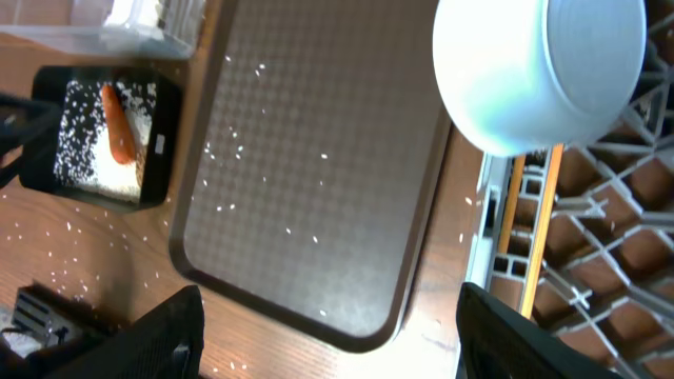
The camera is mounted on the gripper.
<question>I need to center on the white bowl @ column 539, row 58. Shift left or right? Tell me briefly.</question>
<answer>Looks like right.</answer>
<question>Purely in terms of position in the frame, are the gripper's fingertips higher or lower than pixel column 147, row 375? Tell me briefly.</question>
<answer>The gripper's fingertips are higher in the frame.</answer>
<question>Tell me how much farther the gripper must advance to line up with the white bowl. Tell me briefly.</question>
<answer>Approx. 0.091 m.</answer>
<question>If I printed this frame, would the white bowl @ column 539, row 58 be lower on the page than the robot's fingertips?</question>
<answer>No.</answer>
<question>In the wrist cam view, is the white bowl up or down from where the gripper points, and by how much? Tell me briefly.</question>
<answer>That's 0.061 m up, gripper frame.</answer>
